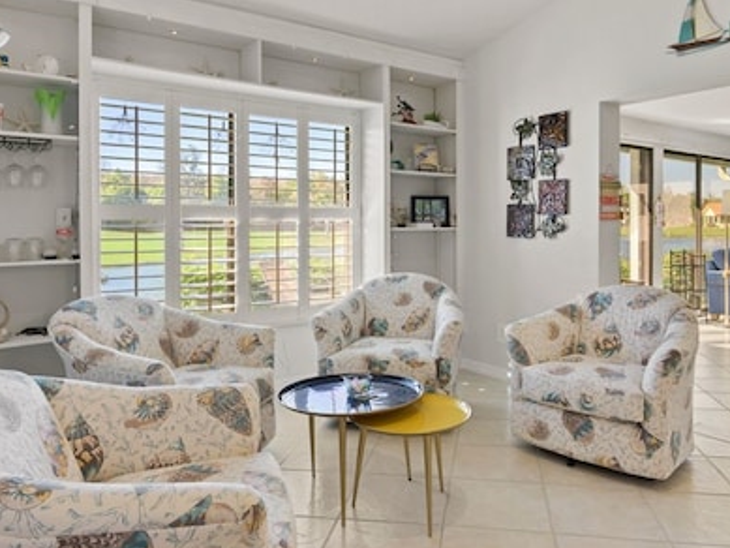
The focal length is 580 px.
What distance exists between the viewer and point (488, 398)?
165 inches

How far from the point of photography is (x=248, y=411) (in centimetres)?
210

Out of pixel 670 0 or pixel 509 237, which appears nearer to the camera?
pixel 670 0

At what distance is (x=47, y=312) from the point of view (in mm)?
3548

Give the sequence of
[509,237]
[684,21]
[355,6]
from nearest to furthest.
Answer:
[684,21], [355,6], [509,237]

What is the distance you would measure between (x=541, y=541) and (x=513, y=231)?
2.64m

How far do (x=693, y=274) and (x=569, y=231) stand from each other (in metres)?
4.33

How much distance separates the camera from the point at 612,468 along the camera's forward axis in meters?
2.84

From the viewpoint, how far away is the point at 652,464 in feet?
8.86

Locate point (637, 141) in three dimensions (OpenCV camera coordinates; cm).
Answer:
(320, -155, 647)

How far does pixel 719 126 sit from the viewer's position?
22.5 feet

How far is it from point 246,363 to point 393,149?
8.08 ft

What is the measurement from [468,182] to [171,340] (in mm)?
2748

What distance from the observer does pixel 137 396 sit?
2040 millimetres

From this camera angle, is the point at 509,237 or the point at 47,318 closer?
the point at 47,318

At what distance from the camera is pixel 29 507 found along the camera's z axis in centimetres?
118

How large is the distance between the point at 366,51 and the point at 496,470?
3091 millimetres

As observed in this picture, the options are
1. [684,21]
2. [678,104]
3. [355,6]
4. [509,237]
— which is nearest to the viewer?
[684,21]

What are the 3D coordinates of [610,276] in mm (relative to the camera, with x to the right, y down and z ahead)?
(1720, 16, 3925)

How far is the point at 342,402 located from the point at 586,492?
4.05 ft

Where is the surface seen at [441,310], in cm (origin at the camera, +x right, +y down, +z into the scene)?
(52, 23, 383)

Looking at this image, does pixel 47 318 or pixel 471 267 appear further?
pixel 471 267

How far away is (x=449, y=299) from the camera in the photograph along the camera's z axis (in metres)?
3.91
